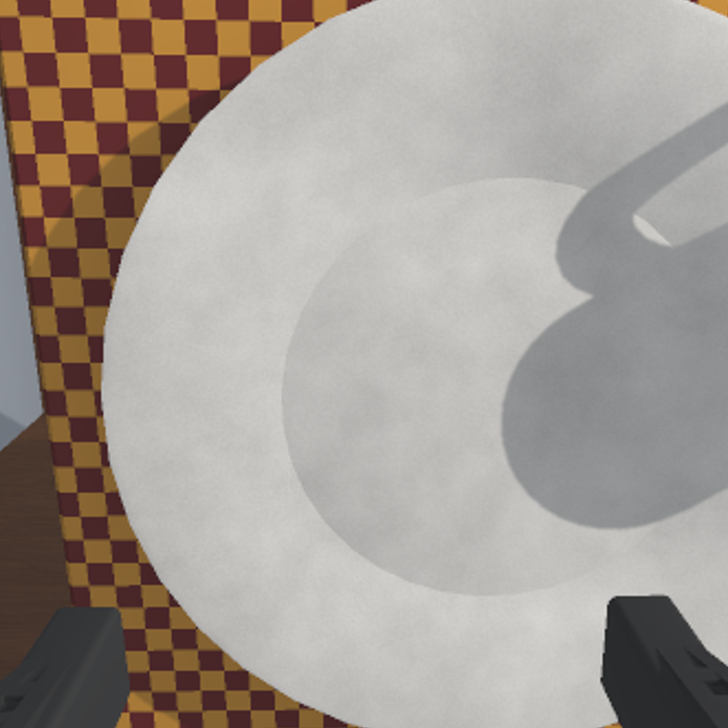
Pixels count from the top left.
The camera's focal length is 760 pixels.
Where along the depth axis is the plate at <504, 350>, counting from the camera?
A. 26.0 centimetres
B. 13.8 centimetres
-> A
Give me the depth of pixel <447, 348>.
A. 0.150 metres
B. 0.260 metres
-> B
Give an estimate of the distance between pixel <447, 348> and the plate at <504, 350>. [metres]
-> 0.020 metres.
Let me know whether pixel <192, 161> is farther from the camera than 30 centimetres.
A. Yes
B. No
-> B
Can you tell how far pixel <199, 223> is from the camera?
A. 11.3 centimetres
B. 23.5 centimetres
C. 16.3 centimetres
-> B
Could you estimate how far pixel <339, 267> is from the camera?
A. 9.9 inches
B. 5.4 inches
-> A
